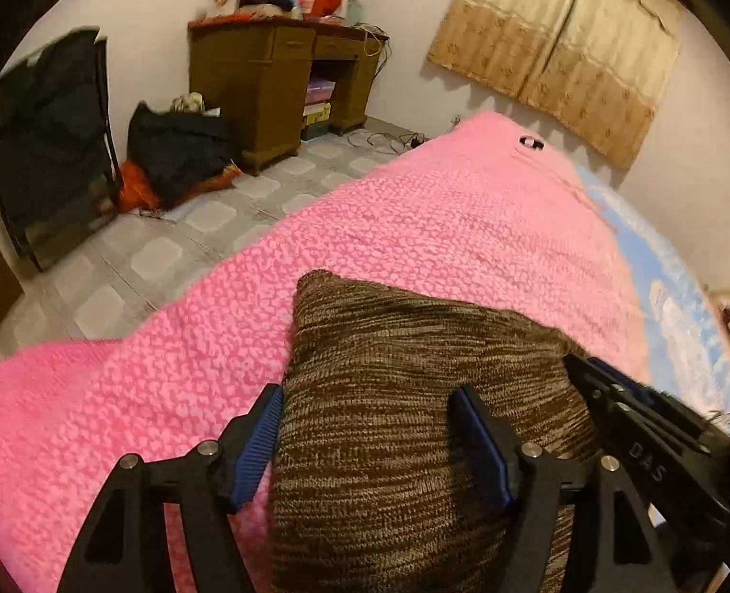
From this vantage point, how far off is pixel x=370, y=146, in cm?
173.8 centimetres.
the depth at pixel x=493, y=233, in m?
0.217 metres.
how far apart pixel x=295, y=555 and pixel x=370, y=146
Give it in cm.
198.1 centimetres.
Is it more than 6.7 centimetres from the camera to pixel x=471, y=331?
Yes.
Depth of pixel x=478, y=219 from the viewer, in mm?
223 millimetres.
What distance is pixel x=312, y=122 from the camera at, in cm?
151.2 centimetres.
